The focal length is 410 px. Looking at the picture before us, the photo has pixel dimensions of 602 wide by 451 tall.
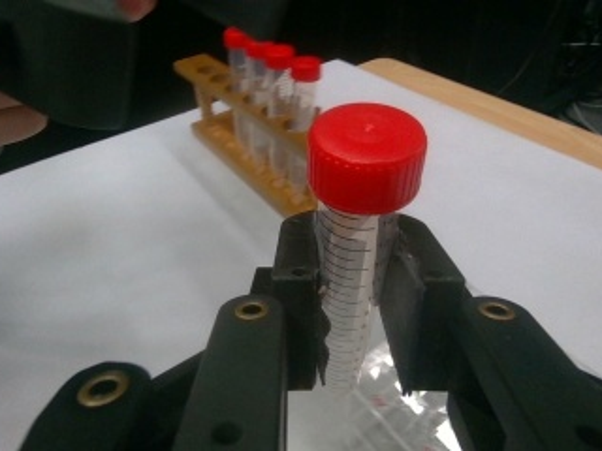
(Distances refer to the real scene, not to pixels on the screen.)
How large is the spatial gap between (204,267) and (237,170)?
12.1cm

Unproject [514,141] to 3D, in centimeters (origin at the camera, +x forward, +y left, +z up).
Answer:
(41.2, -21.9, 8.6)

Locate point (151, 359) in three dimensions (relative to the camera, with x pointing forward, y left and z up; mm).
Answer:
(261, 95, -86)

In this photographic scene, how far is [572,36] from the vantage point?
148.4 cm

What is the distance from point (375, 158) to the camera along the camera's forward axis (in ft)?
0.187

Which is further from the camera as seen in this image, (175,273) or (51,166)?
(51,166)

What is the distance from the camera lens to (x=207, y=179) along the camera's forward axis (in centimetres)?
40.4

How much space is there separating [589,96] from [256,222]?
1957 mm

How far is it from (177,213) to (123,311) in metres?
0.107

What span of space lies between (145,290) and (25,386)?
91 millimetres

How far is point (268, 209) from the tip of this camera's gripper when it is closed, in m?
0.254

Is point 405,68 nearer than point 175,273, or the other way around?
point 175,273

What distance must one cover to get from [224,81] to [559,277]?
317mm

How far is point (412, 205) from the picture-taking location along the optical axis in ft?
1.154

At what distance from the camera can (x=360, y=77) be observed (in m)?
0.556

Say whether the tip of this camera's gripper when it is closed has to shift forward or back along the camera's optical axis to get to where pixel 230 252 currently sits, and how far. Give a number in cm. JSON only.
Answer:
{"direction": "forward", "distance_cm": 21.5}

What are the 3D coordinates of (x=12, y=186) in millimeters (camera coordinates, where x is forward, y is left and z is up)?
(422, 295, 39)

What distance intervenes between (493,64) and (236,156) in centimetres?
137.2

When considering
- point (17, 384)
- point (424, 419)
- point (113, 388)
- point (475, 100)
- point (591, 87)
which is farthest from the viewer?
point (591, 87)

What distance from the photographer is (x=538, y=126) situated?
0.469 metres

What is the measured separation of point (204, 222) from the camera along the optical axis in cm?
35.7

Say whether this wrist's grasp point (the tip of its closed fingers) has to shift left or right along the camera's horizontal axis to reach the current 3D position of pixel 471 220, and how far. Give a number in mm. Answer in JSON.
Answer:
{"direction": "right", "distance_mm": 128}

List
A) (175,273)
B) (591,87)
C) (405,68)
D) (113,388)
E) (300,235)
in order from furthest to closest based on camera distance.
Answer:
(591,87)
(405,68)
(175,273)
(300,235)
(113,388)

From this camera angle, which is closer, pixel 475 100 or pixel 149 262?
pixel 149 262

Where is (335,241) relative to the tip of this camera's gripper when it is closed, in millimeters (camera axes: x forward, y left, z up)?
(-40, 5, 4)

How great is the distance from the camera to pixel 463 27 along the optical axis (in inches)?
56.64

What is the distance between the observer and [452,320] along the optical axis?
2.81 inches
